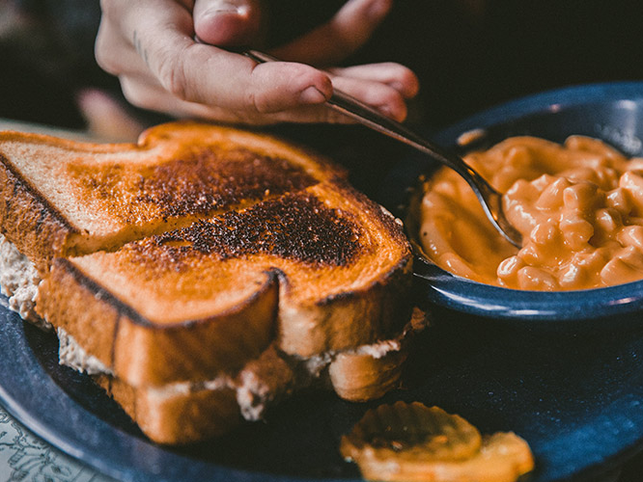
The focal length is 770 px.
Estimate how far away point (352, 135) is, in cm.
32.6
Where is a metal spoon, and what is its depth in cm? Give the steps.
Location: (423, 147)
Endpoints: (245, 50), (521, 235)
Apparent span = √((521 − 245)² + (235 − 50)²) = 332 px
Real span ≈ 10.5 cm
Distance from the camera = focal length × real span ÷ apparent span = 770 × 10.5 ÷ 332 = 24.4 cm
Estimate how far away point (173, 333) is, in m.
0.182
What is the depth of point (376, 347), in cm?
20.3
